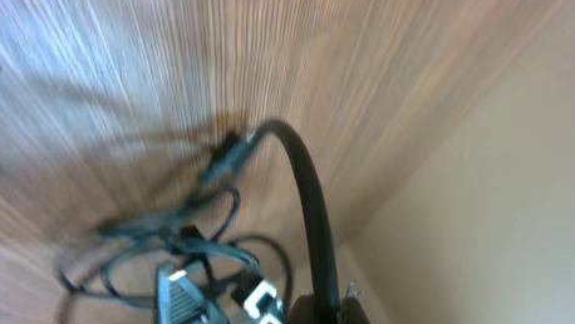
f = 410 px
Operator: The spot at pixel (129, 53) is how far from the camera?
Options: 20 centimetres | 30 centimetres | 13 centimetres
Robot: 20 centimetres
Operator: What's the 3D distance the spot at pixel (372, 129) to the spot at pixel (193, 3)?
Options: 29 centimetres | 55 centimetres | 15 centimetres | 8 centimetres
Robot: 29 centimetres
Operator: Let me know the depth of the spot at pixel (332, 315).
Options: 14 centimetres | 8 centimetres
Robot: 8 centimetres
